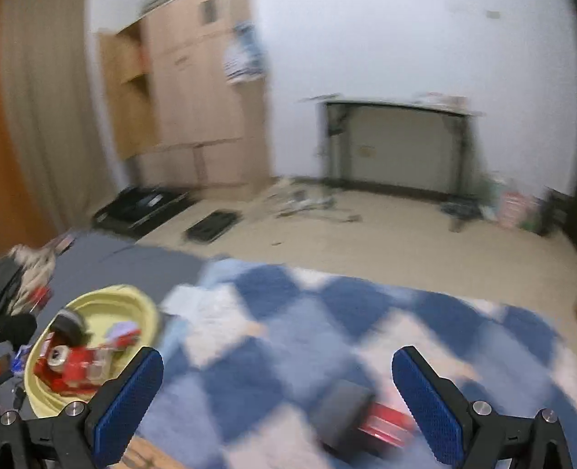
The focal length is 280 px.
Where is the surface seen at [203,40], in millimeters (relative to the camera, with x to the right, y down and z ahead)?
(-543, -1326, 1536)

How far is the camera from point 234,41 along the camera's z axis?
5.115 feet

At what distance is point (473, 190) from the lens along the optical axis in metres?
1.761

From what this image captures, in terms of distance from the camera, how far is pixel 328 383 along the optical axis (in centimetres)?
31.5

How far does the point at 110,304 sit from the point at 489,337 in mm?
648

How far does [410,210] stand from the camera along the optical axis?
179.6 cm

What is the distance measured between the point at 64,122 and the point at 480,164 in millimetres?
3072

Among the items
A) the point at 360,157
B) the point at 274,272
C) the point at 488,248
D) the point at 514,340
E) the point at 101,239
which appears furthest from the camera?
the point at 360,157

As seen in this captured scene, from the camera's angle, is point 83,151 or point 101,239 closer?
point 101,239

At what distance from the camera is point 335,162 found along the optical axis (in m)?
2.113

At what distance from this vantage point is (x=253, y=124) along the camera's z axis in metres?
1.962

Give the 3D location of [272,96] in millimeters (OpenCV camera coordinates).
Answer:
(-111, -1069, 2017)

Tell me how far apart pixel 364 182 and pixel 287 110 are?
0.794m

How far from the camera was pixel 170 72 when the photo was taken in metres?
1.722

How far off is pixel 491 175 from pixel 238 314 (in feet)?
6.484

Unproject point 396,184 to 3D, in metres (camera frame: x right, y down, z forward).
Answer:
(0.801, -0.388, 2.006)

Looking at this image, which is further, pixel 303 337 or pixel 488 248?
pixel 488 248

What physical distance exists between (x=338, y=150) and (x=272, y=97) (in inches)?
25.42

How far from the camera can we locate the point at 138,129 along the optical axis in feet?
7.045

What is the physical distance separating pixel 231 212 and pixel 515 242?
187.4cm

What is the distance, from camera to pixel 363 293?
0.437 meters

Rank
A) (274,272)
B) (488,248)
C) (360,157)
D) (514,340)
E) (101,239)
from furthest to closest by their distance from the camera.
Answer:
(360,157)
(488,248)
(101,239)
(274,272)
(514,340)

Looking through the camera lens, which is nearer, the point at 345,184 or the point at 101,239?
the point at 101,239
